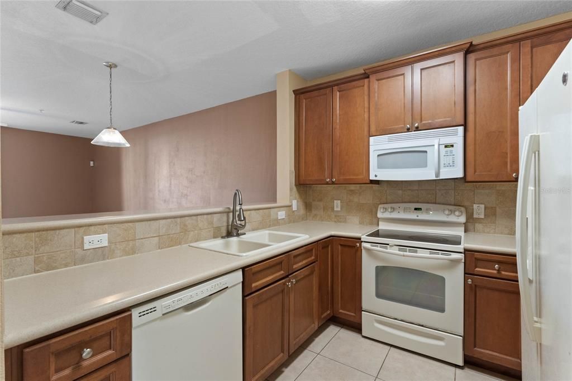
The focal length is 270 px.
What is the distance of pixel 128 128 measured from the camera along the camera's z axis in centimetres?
594

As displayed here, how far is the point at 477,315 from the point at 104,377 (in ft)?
7.11

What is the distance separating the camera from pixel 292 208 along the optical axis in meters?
2.97

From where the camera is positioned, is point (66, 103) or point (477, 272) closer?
point (477, 272)

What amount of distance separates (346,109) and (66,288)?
8.02 ft

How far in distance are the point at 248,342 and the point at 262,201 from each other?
2.24 m

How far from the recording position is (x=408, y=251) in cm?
205

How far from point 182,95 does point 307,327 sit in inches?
133

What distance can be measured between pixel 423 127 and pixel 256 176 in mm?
2178

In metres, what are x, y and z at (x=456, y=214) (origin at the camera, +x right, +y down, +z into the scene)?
(1.44, 0.20, 2.30)

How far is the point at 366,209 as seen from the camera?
283 cm

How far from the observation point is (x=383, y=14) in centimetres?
201

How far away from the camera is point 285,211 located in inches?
112

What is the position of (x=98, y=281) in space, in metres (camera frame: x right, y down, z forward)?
(-0.83, 0.41, 1.21)

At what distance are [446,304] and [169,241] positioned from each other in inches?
78.0

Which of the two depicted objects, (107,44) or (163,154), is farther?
(163,154)

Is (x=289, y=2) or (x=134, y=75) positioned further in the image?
(x=134, y=75)

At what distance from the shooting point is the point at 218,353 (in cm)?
139

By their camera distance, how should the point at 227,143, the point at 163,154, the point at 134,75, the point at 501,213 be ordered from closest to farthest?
the point at 501,213 < the point at 134,75 < the point at 227,143 < the point at 163,154

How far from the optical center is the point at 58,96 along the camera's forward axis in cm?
387

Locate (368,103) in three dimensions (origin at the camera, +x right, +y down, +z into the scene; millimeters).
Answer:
(764, -800, 2510)

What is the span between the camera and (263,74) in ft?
10.0

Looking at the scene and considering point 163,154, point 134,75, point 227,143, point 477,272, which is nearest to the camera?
point 477,272
